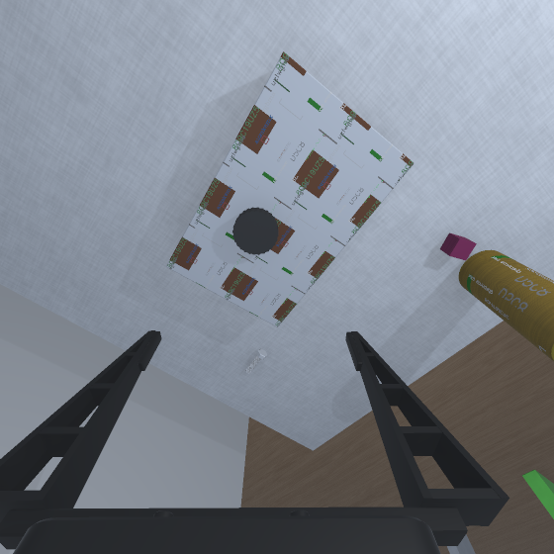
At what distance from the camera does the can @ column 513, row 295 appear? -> ~0.26 metres
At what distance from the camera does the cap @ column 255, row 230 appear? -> ~0.24 metres
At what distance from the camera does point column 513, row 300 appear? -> ~0.25 metres
